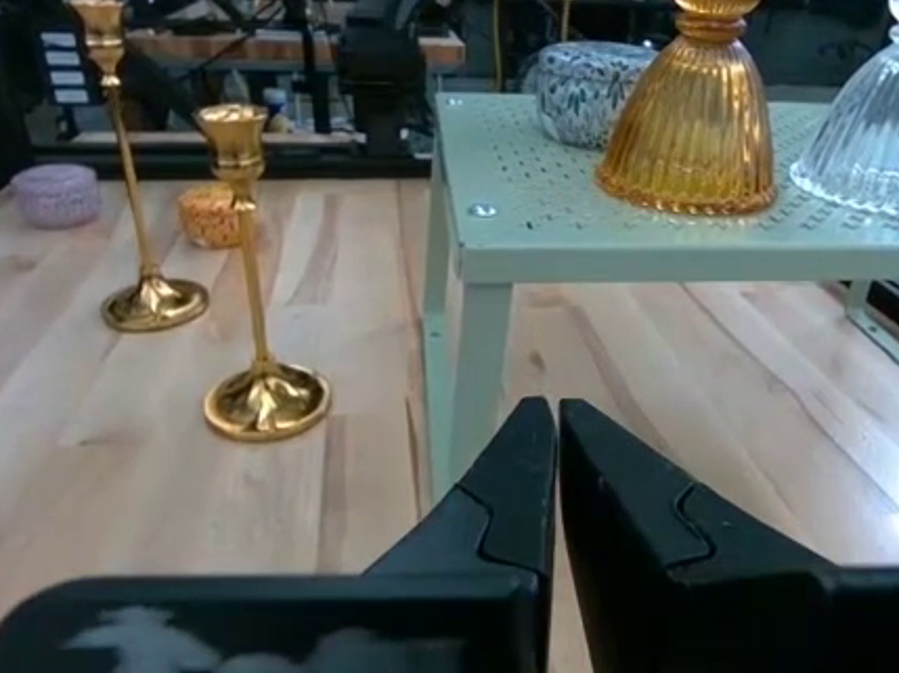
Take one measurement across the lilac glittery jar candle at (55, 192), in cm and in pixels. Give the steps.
Actual size ≈ 5.1 cm
Edge pixels: (53, 167), (59, 227)
Apparent size = √((59 - 53)² + (227 - 167)²) = 60 px
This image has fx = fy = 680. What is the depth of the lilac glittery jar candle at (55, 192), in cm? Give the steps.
Distance from the camera = focal length · actual size / apparent size = 680 · 5.1 / 60 = 57.8 cm
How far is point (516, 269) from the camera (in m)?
0.206
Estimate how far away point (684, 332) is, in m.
0.470
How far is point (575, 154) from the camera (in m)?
0.292
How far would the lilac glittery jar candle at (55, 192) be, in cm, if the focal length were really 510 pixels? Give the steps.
Distance from the camera = focal length · actual size / apparent size = 510 · 5.1 / 60 = 43.4 cm
